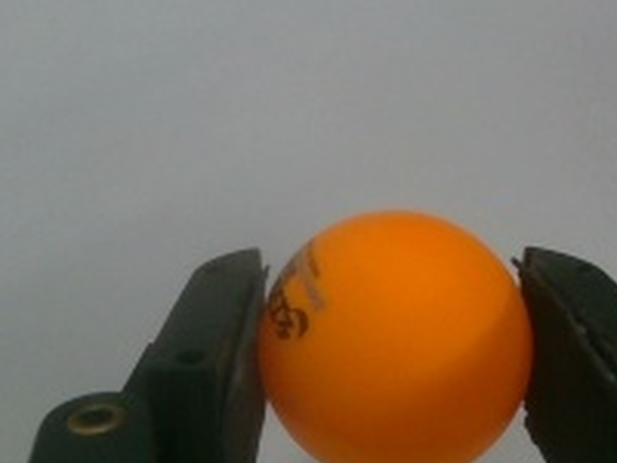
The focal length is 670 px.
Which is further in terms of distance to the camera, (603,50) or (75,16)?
(603,50)

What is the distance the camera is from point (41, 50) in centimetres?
24.0

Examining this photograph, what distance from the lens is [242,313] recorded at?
0.275 feet

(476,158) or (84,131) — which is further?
(476,158)

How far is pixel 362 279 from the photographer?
0.073 meters

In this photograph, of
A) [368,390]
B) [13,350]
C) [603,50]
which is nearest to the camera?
[368,390]

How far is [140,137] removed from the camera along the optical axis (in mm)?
229

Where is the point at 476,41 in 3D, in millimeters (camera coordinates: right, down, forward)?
(76, -85, 303)

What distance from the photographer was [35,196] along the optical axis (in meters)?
0.207

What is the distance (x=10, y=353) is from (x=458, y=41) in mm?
222

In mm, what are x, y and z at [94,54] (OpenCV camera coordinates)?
(-77, -63, 245)

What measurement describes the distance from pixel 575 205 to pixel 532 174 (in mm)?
20

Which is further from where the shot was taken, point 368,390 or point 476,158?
point 476,158

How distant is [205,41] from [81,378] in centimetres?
14.1

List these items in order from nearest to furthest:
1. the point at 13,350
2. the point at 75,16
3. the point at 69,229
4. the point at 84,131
the point at 13,350 → the point at 69,229 → the point at 84,131 → the point at 75,16

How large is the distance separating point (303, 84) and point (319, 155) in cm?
3.5

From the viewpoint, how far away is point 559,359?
78 millimetres

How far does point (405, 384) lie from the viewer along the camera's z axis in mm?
71

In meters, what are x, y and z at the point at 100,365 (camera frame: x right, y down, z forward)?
(-0.056, 0.037, 0.182)

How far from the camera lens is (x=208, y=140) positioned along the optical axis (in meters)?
0.235

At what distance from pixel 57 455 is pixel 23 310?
5.32 inches

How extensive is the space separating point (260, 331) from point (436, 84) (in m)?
0.216

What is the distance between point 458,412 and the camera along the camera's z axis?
73 mm
